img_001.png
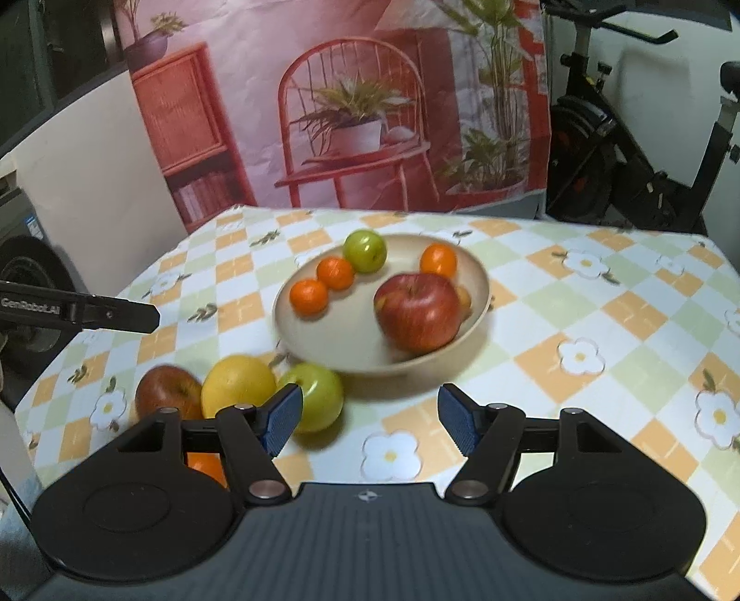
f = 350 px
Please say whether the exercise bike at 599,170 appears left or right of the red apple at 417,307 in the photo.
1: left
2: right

2

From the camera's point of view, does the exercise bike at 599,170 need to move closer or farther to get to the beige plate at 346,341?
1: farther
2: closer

2

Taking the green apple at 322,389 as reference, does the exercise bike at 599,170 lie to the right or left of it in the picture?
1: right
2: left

1

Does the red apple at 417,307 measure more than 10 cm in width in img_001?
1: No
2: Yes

1

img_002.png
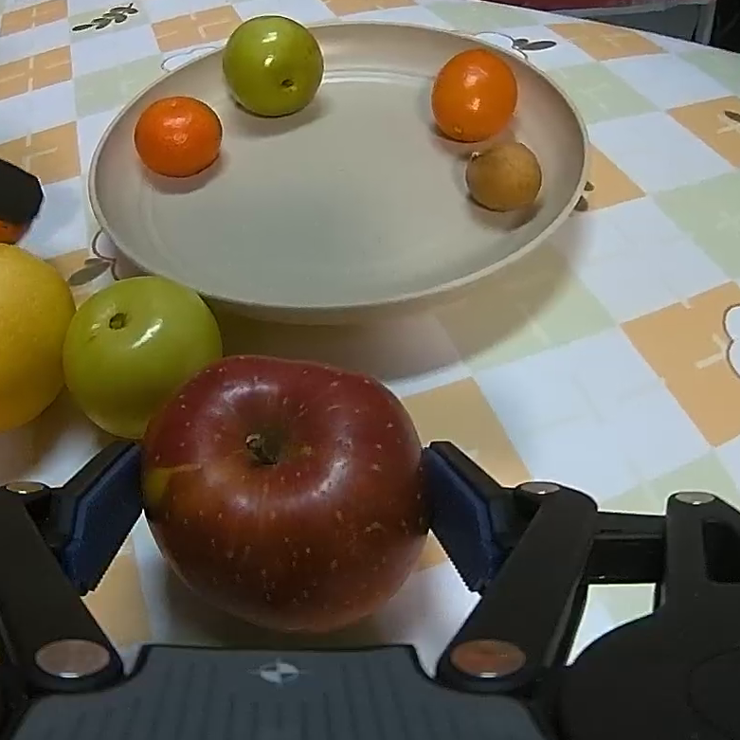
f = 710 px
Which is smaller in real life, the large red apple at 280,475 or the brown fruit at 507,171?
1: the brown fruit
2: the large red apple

1

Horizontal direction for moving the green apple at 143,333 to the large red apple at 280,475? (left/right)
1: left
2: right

2

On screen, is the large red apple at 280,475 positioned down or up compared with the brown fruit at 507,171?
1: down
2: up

1

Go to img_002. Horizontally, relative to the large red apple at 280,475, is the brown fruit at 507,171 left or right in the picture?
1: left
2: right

2

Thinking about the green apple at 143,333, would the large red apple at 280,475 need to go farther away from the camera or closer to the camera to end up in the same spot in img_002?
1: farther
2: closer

1

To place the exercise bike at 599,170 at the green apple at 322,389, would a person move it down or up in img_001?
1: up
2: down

2

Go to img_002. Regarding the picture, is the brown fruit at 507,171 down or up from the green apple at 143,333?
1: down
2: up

2

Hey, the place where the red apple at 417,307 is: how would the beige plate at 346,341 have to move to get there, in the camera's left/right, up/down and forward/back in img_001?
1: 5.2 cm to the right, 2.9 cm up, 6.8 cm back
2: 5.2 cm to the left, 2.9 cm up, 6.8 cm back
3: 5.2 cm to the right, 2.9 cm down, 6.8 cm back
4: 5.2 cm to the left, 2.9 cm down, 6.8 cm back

1

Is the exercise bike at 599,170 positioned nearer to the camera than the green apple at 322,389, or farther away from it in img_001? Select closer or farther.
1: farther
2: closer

1

